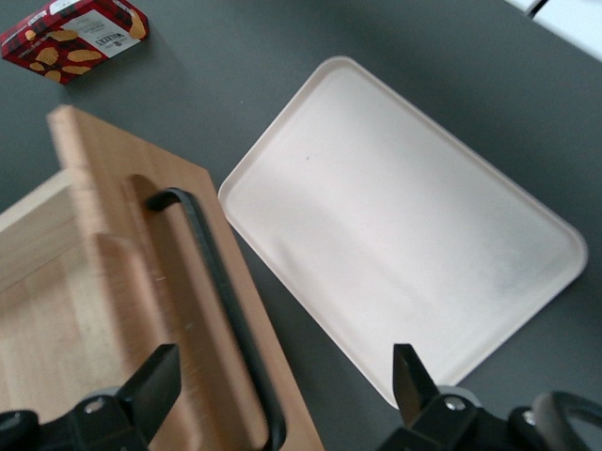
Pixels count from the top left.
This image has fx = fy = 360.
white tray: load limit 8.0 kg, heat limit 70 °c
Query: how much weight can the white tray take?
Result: the white tray can take up to 8.0 kg.
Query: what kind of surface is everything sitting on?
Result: a plain dark grey surface
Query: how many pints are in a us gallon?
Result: there are 8 pints in a us gallon.
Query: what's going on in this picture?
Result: a robot's gripper is near a wooden drawer-like piece with a black handle, beside a pale rectangular tray and a small red box on a dark grey surface.
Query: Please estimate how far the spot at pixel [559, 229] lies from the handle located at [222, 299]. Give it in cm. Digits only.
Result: 35.4
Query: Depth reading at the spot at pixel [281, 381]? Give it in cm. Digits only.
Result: 25.9
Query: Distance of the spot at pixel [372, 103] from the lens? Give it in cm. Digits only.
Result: 45.6
